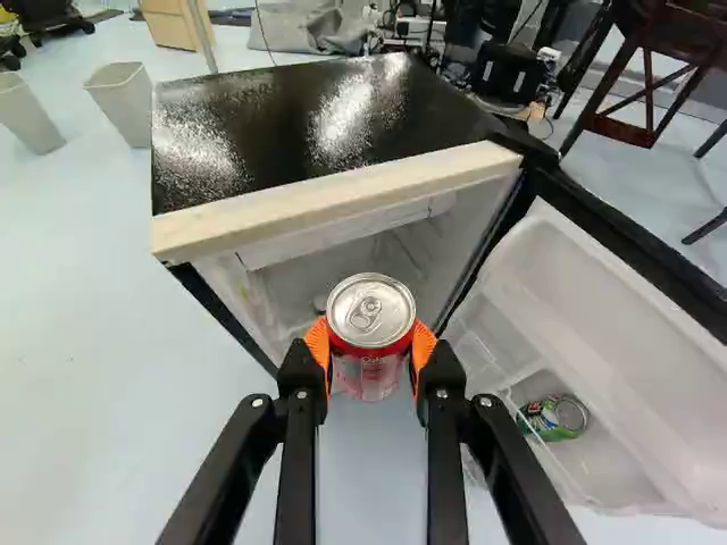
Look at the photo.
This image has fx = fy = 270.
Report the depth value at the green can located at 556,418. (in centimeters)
42.4 centimeters.
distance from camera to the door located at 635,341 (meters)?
0.326 meters.
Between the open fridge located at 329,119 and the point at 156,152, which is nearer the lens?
The point at 156,152.
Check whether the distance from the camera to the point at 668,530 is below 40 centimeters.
No.
